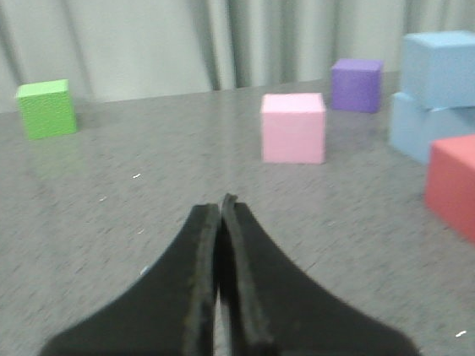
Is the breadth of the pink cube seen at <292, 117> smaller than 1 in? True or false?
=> false
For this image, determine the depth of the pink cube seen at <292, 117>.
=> 41.9 cm
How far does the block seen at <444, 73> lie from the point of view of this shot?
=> 37.8 cm
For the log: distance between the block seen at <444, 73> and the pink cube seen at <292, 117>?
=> 14.1 cm
